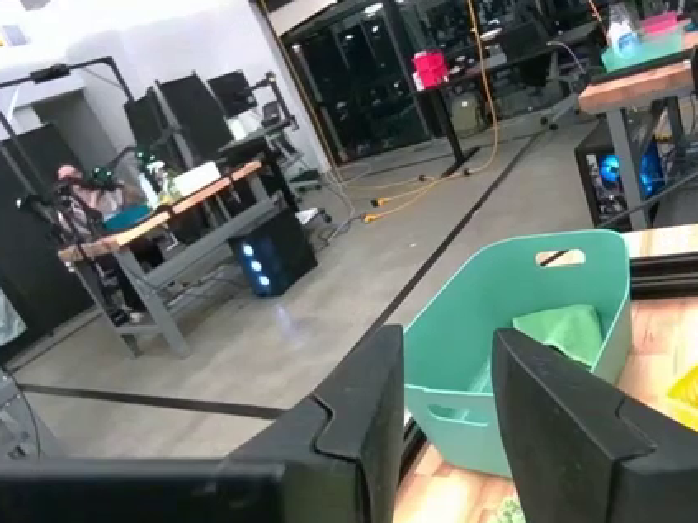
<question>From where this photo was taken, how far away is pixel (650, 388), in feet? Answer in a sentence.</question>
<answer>Its depth is about 1.6 ft.</answer>
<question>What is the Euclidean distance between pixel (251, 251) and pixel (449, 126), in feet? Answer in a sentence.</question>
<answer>I'd say 7.3 ft.</answer>
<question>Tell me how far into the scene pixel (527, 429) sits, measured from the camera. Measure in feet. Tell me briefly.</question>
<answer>Approximately 0.3 ft.</answer>
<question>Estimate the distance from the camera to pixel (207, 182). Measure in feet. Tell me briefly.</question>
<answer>12.1 ft, roughly.</answer>
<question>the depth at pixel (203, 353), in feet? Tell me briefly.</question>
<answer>About 11.3 ft.</answer>
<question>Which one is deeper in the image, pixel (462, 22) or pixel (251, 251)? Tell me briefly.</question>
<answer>pixel (462, 22)</answer>
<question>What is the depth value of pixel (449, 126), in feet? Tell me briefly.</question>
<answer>About 15.7 ft.</answer>
